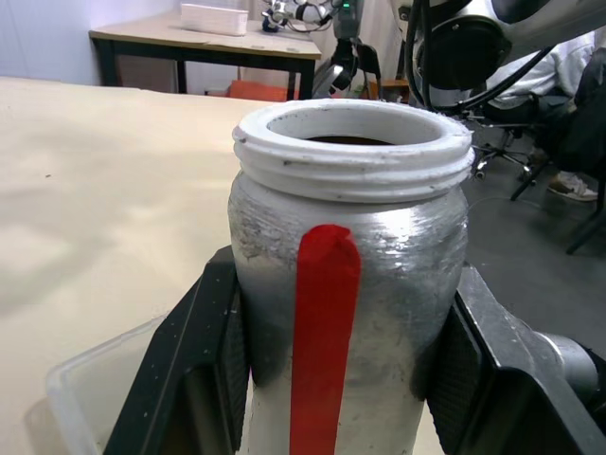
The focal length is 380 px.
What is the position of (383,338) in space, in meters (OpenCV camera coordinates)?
(0.014, 0.019, 0.063)

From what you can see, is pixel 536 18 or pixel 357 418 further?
pixel 536 18

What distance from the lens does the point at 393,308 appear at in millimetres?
61

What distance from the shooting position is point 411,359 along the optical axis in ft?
0.221

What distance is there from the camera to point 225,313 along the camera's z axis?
0.065 meters

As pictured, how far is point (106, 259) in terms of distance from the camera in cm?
28.1

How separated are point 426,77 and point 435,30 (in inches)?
1.37

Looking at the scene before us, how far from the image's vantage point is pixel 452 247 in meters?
0.063

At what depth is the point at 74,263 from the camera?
273 millimetres

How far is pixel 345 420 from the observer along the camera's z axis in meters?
0.070

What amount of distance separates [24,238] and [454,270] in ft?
1.094

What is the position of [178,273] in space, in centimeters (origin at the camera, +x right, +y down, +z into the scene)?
(-9.1, 3.3, 27.5)

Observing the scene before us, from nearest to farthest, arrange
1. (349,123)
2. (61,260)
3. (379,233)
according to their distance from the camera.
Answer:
(379,233) → (349,123) → (61,260)

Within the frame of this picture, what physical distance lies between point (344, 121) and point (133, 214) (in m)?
0.306

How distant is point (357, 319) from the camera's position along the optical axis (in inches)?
2.39

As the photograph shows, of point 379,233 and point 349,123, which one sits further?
point 349,123

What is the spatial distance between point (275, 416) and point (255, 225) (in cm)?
4.2

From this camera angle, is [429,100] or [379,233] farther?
[429,100]

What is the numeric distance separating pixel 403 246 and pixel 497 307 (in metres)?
0.024

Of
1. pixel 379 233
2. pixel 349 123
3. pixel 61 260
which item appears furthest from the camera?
pixel 61 260

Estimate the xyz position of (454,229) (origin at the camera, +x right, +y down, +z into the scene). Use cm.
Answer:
(2.6, 0.0, 6.3)

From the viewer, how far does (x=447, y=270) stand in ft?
0.207
